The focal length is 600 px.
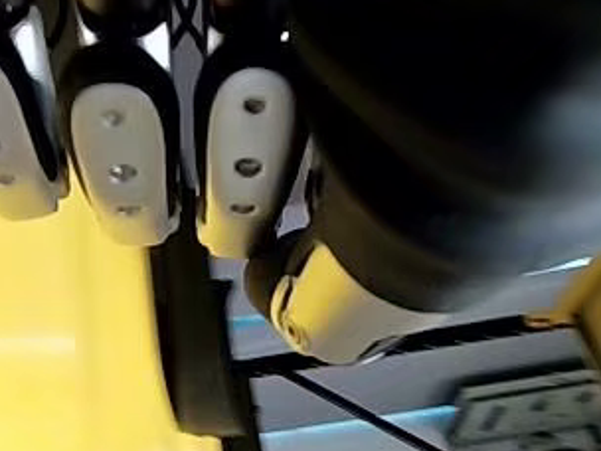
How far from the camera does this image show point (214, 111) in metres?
0.089

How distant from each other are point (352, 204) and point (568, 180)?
0.024 meters

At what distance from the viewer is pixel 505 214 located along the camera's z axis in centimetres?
7.4

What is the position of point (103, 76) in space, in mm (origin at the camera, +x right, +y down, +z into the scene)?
(-30, -22, 91)

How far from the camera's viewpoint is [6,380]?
0.472ft

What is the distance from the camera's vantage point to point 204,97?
8.8 centimetres

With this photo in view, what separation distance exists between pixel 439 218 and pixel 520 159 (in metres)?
0.012

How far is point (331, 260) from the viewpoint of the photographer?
88 millimetres

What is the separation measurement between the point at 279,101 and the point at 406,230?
27mm

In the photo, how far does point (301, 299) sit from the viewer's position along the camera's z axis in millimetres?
98

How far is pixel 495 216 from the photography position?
75 mm

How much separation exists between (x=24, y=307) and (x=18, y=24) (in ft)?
0.339

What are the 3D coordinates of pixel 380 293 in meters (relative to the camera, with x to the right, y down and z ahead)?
(0.011, 0.010, 0.088)

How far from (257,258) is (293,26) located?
4.8cm

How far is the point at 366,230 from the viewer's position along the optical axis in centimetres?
8.0

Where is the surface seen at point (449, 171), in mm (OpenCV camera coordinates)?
(16, -6, 71)

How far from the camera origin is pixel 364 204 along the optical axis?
78mm

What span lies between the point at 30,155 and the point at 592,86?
8.1 centimetres
